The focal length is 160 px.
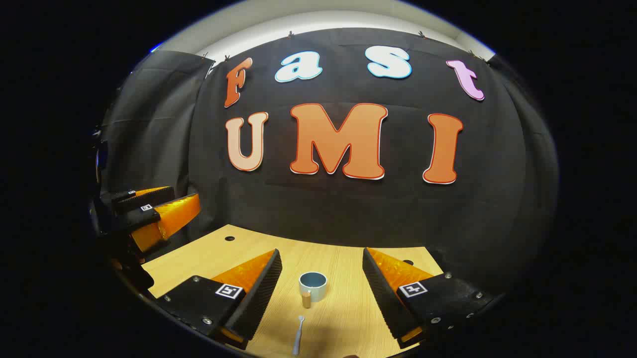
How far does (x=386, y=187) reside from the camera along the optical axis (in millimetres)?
612

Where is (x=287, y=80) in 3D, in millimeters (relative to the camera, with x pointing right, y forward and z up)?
(-162, 634, 592)

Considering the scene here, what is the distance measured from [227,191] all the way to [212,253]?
0.448m

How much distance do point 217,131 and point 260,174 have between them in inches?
18.94

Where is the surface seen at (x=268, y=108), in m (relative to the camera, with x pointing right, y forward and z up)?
(-0.252, 0.685, 0.423)

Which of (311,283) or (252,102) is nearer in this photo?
(311,283)

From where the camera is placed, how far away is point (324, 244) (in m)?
0.750

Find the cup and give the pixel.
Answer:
(312, 286)

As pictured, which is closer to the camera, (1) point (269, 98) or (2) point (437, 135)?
(2) point (437, 135)

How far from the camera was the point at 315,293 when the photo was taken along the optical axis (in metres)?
0.359

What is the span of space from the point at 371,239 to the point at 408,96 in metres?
0.759

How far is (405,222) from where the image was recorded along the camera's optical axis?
620 millimetres

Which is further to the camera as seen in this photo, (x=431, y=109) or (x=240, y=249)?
(x=240, y=249)

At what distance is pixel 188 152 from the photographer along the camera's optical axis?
2.424 ft

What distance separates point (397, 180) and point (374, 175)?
101mm

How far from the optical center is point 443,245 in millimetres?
574

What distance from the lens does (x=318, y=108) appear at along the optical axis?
616 mm

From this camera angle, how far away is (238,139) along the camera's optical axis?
30.17 inches
